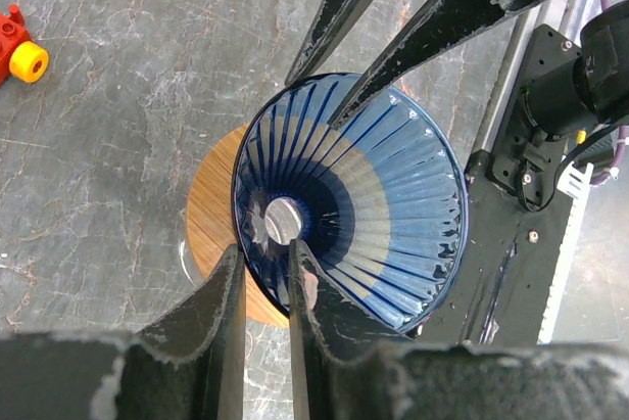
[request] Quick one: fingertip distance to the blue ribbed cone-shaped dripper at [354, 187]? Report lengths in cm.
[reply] 7.4 centimeters
